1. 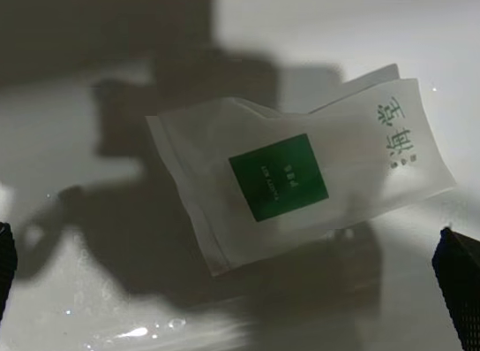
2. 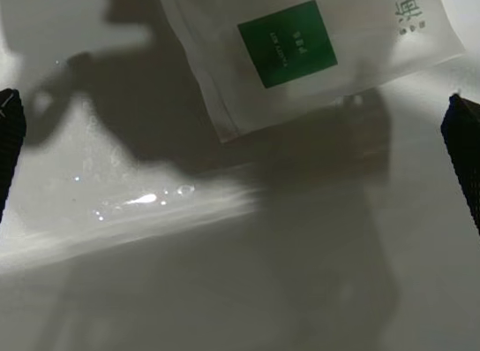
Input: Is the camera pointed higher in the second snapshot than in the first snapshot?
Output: no
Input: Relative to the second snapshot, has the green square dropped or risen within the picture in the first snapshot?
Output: dropped
